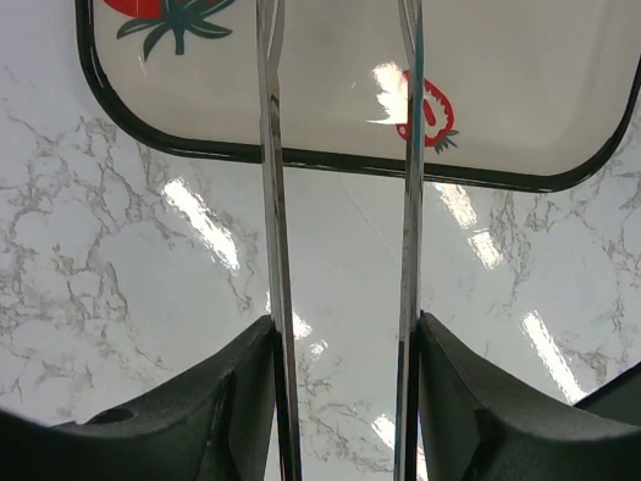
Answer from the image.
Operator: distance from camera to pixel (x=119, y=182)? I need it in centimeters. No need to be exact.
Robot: 25 cm.
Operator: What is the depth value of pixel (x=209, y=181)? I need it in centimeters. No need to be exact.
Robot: 25 cm.
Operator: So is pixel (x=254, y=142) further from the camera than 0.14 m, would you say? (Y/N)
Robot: Y.
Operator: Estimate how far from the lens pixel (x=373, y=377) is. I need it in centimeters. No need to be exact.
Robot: 29 cm.
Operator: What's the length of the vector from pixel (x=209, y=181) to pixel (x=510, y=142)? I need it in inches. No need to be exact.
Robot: 6 in.
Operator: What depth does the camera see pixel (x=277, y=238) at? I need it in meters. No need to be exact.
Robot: 0.26 m.
